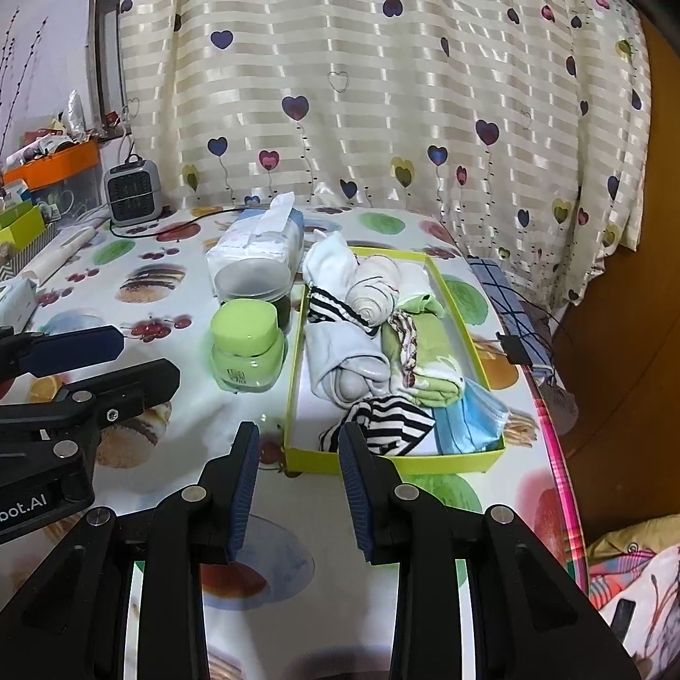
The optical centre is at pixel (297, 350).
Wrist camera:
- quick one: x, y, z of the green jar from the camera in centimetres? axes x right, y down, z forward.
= -3.5, -0.4, 22.5
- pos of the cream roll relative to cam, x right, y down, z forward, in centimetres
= 6.8, -4.8, 27.2
